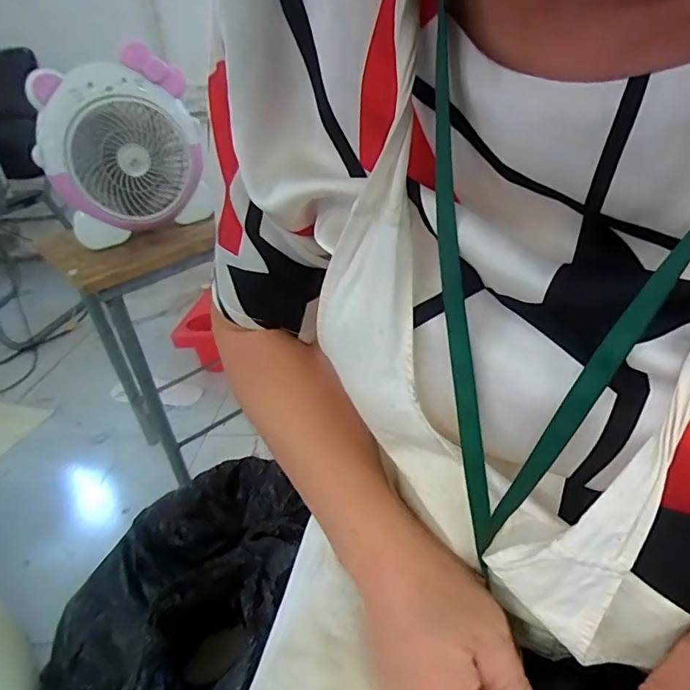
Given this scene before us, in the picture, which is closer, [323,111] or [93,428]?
[323,111]

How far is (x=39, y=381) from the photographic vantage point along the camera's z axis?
151.1 centimetres

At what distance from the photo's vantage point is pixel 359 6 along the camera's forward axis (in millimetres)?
192

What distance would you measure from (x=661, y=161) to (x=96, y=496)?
158.0 cm

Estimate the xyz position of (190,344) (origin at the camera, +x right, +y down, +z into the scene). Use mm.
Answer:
(-421, -1, 1409)

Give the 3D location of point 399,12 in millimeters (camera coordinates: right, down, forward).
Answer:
(19, -114, 175)

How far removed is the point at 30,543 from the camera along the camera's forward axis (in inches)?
50.92

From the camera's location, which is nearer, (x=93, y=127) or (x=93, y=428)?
(x=93, y=127)

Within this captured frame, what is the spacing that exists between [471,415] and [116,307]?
0.727 m

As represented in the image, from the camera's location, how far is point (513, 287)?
18.3 cm

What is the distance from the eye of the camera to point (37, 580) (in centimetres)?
132.0

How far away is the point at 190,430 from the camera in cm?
122.4

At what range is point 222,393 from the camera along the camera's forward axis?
4.377 ft

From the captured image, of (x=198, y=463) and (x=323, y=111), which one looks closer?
(x=323, y=111)

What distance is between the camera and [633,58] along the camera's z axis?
0.502ft

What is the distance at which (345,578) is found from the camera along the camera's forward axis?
36.0 cm

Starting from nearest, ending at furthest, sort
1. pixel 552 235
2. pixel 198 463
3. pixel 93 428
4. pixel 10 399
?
pixel 552 235 → pixel 198 463 → pixel 93 428 → pixel 10 399

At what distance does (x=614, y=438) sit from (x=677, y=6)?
0.140 m

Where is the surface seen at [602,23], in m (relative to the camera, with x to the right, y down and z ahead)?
(0.078, -0.097, 0.152)

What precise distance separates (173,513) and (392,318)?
665 millimetres

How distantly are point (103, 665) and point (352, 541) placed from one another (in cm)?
52.2

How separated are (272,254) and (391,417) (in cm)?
12.5

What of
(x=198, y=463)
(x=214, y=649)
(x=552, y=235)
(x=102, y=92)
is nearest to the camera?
(x=552, y=235)
